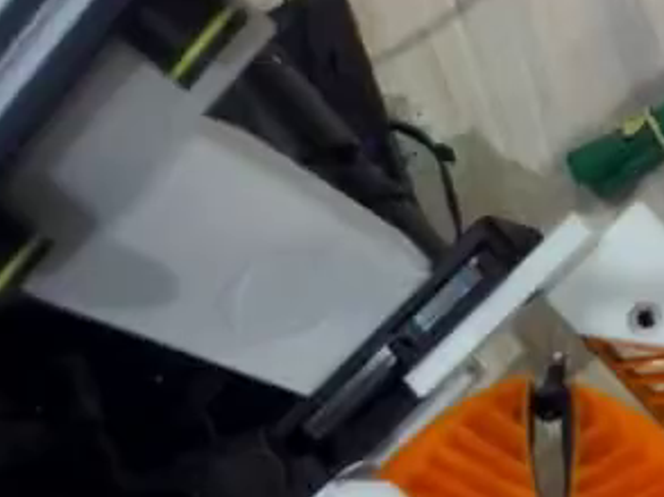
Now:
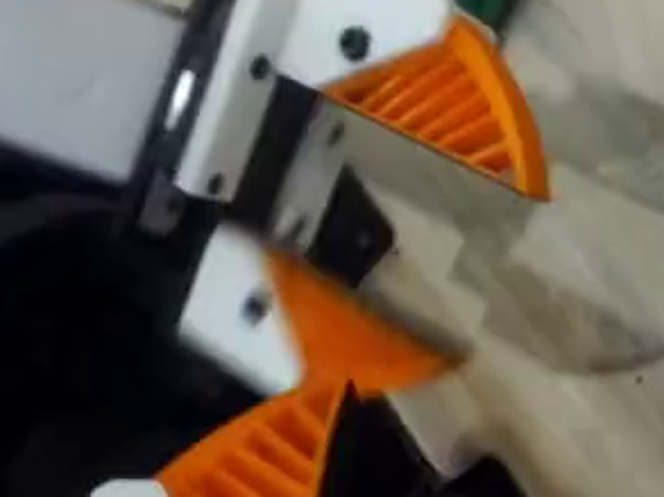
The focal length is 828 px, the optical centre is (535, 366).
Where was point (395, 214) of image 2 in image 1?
hidden
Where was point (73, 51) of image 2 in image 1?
[305, 302]
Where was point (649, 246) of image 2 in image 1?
out of view
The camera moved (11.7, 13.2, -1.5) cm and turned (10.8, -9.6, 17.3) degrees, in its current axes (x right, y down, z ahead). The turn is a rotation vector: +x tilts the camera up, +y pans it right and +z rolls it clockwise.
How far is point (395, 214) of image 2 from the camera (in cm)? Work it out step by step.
Same point in image 1: hidden, so can't triangulate
Depth ≈ 47.3 cm
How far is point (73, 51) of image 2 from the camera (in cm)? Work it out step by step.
Same point in image 1: (305, 302)
Lens distortion: small
Corrected for the turn = (305, 302) rotated by (-10.8, 9.6, -17.3) degrees = (461, 506)
Disparity in y = 506 − 51 = 455 px
Pixels from centre = 506 − 366 = 140 px
Depth = (focal length × move down − pixels from centre × move ahead) / disparity = (828 × 13.2 − 140 × (-1.5)) / 455 = (10929.6 − (-210)) / 455 = 11139.6 / 455 = 24.5 cm
